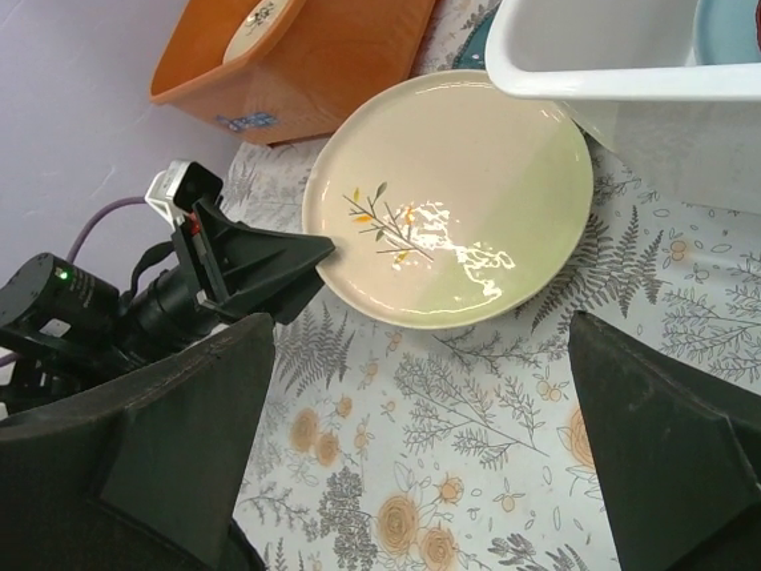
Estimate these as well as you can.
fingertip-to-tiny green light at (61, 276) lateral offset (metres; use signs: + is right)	-0.242
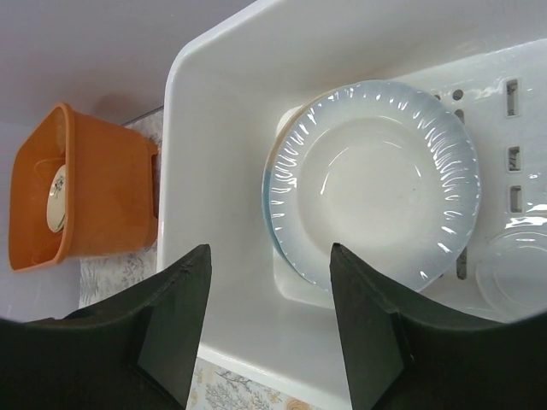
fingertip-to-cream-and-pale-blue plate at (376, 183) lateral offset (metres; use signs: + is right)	0.094
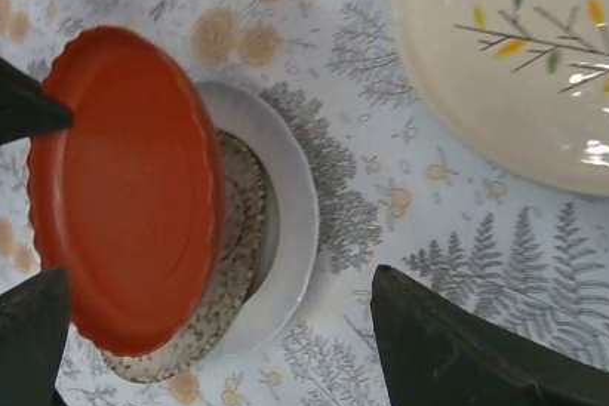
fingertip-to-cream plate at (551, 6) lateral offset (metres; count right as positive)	0.147
